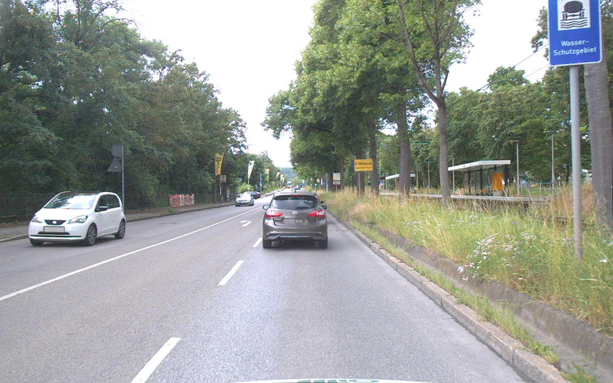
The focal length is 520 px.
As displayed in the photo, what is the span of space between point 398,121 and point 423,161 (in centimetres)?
5417

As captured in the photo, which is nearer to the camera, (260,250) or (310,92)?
(260,250)

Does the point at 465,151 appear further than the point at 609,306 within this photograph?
Yes

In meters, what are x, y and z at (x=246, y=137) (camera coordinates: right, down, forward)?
(-9.49, -7.15, 75.44)

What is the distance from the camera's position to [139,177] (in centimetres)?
3729

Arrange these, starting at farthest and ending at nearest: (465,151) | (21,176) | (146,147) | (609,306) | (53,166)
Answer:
(465,151)
(146,147)
(53,166)
(21,176)
(609,306)

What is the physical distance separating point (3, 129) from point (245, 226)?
408 inches

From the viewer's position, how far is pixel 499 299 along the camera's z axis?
6.28 m

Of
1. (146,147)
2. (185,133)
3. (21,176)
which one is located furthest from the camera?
(185,133)

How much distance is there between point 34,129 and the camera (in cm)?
2175

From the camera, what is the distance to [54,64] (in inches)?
1008

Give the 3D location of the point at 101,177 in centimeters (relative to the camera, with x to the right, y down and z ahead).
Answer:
(-1292, -62, 3164)

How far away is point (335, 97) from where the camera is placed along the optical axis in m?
23.2

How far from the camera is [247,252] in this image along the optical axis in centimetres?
1283

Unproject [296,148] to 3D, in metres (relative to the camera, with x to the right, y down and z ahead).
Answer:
(-1.80, -4.40, 60.37)

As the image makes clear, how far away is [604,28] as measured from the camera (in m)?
5.28

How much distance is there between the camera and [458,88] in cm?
5871

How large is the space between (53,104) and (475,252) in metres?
21.7

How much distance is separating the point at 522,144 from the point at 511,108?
330 centimetres

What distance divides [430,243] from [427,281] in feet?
7.31

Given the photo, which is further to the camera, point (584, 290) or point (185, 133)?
point (185, 133)

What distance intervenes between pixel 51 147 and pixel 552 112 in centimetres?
4080

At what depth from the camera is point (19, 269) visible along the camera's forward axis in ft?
31.9
